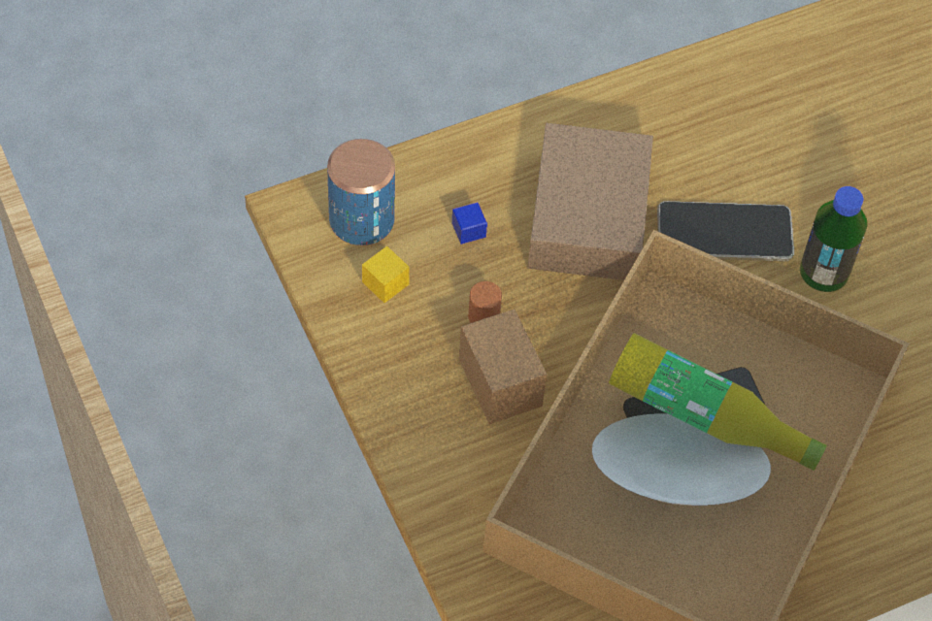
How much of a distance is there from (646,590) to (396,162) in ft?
1.955

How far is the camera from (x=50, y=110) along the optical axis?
3550 millimetres

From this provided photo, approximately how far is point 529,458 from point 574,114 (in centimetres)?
49.9

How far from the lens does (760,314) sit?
2272mm

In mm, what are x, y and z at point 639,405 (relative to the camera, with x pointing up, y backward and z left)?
(-102, -2211, -186)

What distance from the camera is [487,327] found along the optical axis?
7.172 ft

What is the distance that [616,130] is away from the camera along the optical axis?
7.931ft

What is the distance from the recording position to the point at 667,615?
2032 millimetres

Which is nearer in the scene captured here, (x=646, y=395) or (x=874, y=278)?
(x=646, y=395)

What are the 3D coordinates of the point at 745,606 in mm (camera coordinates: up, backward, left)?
(-302, -2100, -284)

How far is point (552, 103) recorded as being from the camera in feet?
7.989

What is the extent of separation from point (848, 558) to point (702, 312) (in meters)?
0.324

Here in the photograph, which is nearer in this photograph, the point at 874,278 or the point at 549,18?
the point at 874,278

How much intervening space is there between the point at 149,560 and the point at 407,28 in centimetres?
195.3

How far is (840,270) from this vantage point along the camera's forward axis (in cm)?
227.2

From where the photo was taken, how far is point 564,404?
2170mm

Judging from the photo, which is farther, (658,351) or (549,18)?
(549,18)
